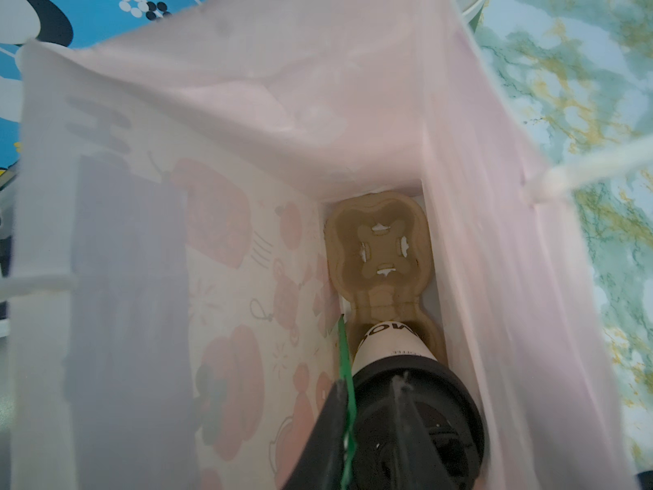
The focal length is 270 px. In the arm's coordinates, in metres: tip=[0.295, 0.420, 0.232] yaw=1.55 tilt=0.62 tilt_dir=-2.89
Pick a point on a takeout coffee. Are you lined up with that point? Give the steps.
Takeout coffee: pixel (393, 345)
Going straight down, the gripper lands at: (395, 322)
Error right in the picture ≈ 0.003 m
Error up in the picture ≈ -0.006 m
Picture right, in the arm's axes = (cos(yaw), sin(yaw)) = (cos(1.55), sin(1.55)) = (0.021, 1.000)
Picture up, in the arm's axes = (-sin(yaw), cos(yaw)) = (-1.000, 0.021)
Move = error right × picture right + error up × picture up = 0.003 × (0.021, 1.000) + (-0.006) × (-1.000, 0.021) = (0.006, 0.003) m
New position = tip + move = (0.295, 0.420) + (0.006, 0.003) = (0.301, 0.423) m
Distance to move = √(0.006² + 0.003²) = 0.007 m
Lined up (within 0.02 m)? 0.007 < 0.02, so yes
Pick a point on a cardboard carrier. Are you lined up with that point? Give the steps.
Cardboard carrier: pixel (380, 250)
Going straight down, the gripper lands at: (395, 322)
Error right in the picture ≈ -0.020 m
Error up in the picture ≈ 0.064 m
Picture right, in the arm's axes = (cos(yaw), sin(yaw)) = (cos(1.55), sin(1.55)) = (0.021, 1.000)
Picture up, in the arm's axes = (-sin(yaw), cos(yaw)) = (-1.000, 0.021)
Move = error right × picture right + error up × picture up = -0.020 × (0.021, 1.000) + 0.064 × (-1.000, 0.021) = (-0.064, -0.019) m
New position = tip + move = (0.295, 0.420) + (-0.064, -0.019) = (0.231, 0.401) m
Distance to move = √((-0.064)² + (-0.019)²) = 0.067 m
Lined up (within 0.02 m)? 0.067 ≥ 0.02, so no
